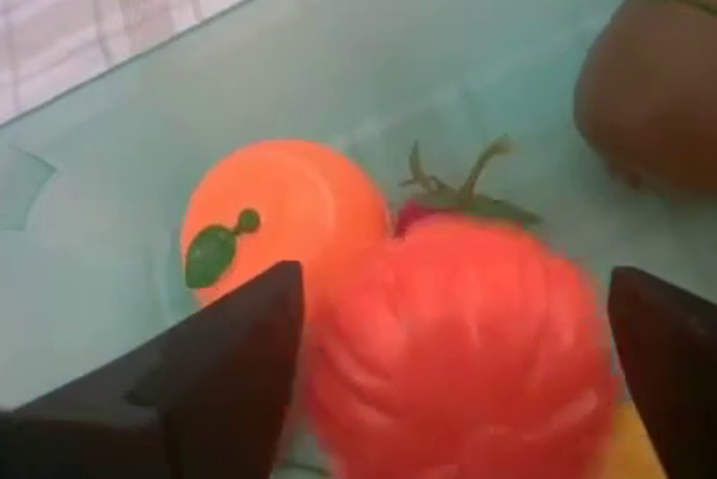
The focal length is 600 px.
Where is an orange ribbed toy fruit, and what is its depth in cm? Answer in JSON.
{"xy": [464, 384], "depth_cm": 9.6}
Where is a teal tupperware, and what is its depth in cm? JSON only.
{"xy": [415, 43], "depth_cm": 19.6}
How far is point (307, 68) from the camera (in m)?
0.206
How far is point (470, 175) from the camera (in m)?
0.182
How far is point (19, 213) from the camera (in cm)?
22.0
